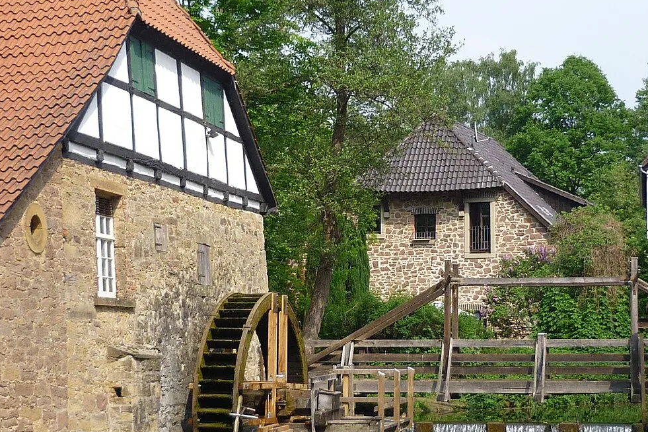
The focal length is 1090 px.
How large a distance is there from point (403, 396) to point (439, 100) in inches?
264

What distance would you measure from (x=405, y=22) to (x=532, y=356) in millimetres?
7938

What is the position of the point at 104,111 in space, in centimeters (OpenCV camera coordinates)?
(-256, -121, 1292)

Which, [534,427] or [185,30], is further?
[534,427]

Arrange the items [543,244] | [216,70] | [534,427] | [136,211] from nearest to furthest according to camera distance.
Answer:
[136,211], [216,70], [534,427], [543,244]

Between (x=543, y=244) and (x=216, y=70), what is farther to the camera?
(x=543, y=244)

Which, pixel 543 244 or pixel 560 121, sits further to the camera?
pixel 560 121

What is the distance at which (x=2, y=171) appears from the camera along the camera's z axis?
10.9 metres

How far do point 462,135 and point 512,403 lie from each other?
55.0 ft

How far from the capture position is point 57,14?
1323 cm

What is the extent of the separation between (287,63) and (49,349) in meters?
14.3

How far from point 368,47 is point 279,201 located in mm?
3968

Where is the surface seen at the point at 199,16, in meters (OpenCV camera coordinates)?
(-2.92, -4.69, 26.15)

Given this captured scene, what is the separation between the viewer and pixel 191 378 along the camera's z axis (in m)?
15.1

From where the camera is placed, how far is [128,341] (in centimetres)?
1338

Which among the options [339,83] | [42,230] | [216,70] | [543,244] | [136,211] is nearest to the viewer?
[42,230]

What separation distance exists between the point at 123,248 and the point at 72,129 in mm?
1940

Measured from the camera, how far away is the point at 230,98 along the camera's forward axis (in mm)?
16861

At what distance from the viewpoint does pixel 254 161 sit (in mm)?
17750

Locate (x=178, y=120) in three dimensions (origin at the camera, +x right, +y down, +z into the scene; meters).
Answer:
(-1.98, -1.30, 15.05)

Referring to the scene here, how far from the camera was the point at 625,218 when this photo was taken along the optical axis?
114 feet

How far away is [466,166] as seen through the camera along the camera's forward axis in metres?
31.6

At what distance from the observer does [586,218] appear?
29586mm
